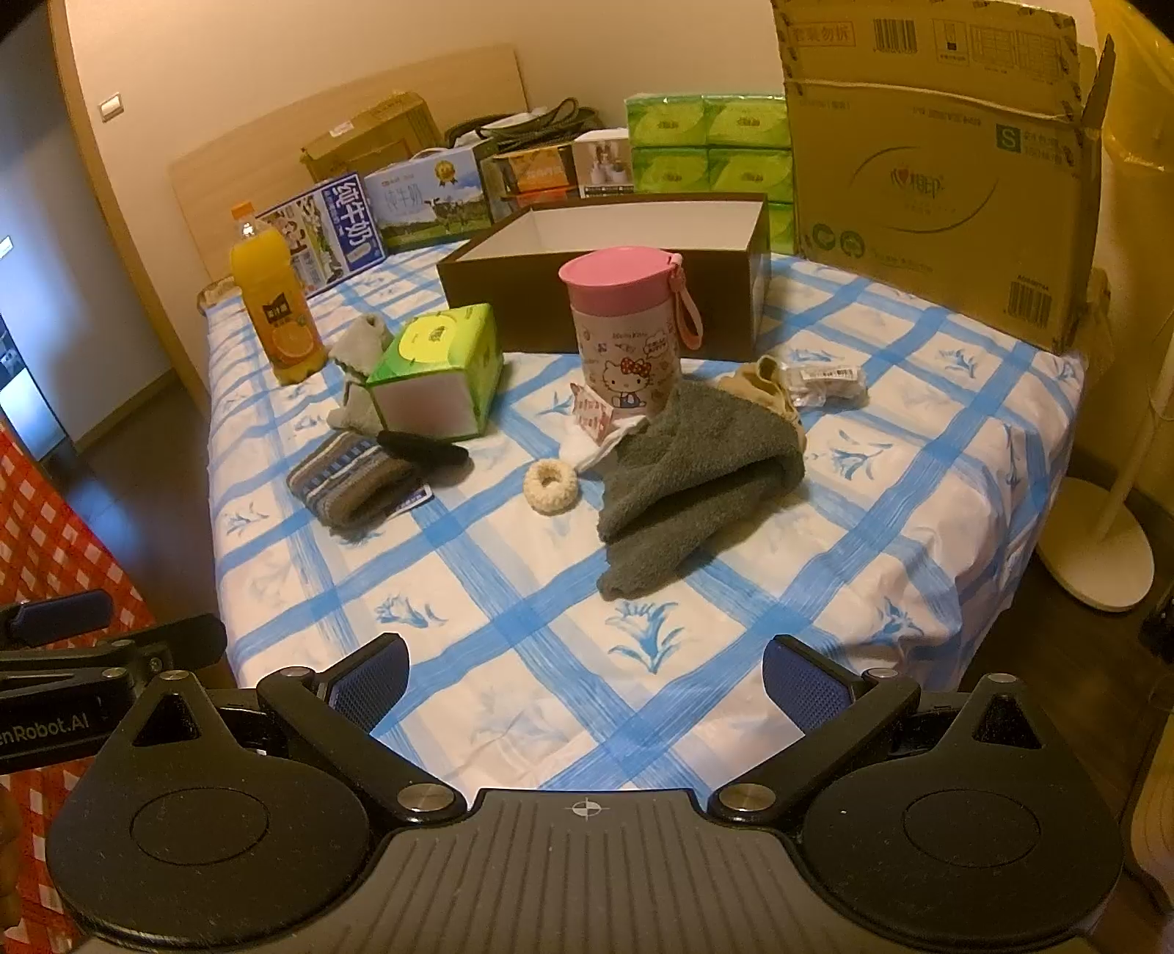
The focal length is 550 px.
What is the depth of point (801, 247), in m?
0.693
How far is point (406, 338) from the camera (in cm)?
50.1
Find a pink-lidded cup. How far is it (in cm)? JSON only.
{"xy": [629, 296], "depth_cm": 38.8}
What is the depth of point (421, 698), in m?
0.311
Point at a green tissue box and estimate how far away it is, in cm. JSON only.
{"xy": [434, 385], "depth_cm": 46.2}
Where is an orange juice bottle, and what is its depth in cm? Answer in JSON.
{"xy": [275, 299], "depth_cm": 62.1}
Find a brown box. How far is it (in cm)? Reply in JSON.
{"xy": [393, 130], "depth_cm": 136.2}
